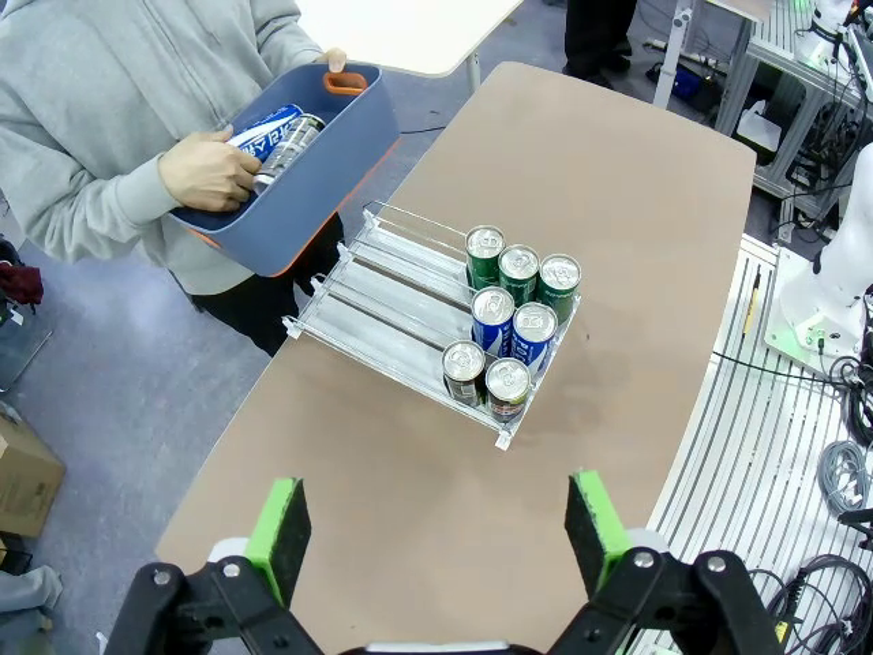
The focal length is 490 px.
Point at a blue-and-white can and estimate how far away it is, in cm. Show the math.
Pixel: (535, 324)
Edges: (514, 331), (550, 343)
Span in pixels = √((550 - 514)² + (343 - 331)²) = 38 px
Physical span ≈ 4.4 cm
Distance from the camera = focal length · physical span / span in pixels = 490 · 4.4 / 38 = 56.7 cm
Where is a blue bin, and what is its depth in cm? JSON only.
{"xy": [265, 235], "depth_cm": 51.1}
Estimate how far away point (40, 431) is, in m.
1.692
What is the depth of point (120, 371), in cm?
178.0
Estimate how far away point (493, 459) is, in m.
0.641
